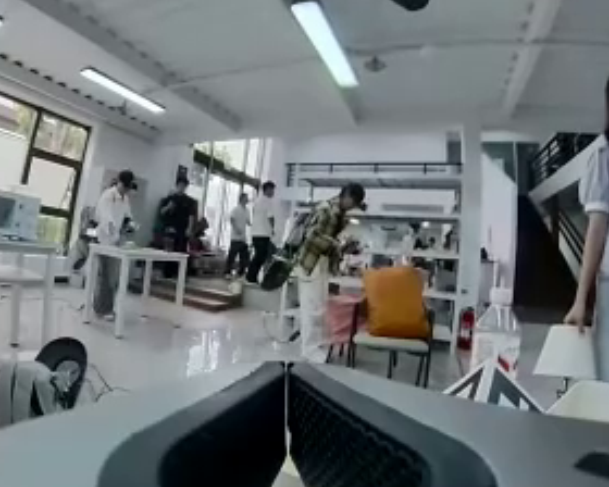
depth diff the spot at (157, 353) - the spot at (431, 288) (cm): -116
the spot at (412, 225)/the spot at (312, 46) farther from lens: spot at (412, 225)
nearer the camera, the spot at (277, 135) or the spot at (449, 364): spot at (449, 364)
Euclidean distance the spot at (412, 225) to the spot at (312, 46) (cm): 230
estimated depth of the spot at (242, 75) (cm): 359
